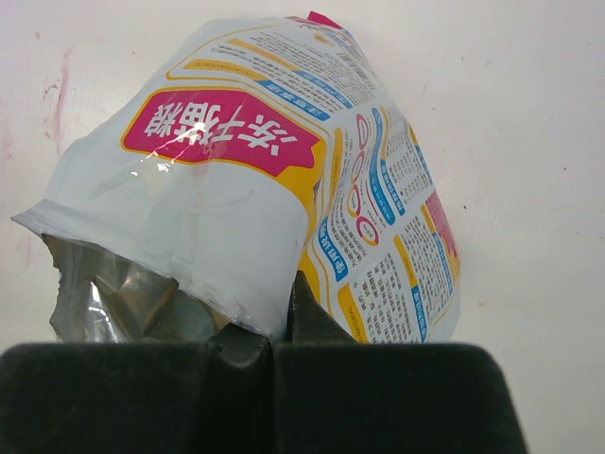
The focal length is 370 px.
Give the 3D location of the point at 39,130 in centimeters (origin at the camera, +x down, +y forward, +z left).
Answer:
(-10.7, 39.9, 29.0)

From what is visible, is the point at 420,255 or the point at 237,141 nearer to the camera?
the point at 237,141

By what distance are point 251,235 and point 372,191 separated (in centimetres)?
11.8

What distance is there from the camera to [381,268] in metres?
0.203

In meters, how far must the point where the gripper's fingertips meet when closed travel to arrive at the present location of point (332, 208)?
0.045

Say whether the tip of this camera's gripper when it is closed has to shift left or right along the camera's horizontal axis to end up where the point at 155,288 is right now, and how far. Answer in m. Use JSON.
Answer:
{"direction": "left", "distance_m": 0.047}

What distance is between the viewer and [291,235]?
13.1cm

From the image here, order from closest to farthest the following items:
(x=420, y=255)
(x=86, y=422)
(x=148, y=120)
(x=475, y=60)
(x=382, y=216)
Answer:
(x=86, y=422), (x=148, y=120), (x=382, y=216), (x=420, y=255), (x=475, y=60)

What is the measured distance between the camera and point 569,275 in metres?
0.413

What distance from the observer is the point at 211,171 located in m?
0.135

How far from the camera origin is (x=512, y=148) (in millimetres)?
401

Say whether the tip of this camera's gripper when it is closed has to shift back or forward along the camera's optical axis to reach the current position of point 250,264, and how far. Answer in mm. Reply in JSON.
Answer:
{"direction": "back", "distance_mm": 34}

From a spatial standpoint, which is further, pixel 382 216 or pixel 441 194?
pixel 441 194

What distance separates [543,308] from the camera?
41.7 cm

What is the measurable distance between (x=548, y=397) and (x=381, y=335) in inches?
14.53

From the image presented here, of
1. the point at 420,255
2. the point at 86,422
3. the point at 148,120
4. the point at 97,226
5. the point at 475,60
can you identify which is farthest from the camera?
the point at 475,60

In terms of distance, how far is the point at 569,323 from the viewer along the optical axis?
41.8cm

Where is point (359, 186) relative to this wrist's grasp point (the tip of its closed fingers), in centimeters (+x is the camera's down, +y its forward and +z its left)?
(-4.3, 5.9, -3.7)

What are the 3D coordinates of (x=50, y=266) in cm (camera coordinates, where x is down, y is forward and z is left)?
(4.2, 41.3, 28.6)

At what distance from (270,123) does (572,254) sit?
0.414 metres

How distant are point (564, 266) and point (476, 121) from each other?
0.191 metres

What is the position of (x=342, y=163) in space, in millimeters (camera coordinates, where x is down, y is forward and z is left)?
(-32, 179, -18)

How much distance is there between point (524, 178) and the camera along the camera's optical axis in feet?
1.326

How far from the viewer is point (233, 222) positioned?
0.121 meters

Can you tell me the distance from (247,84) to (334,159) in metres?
0.051

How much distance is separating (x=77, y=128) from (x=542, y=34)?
51.0cm
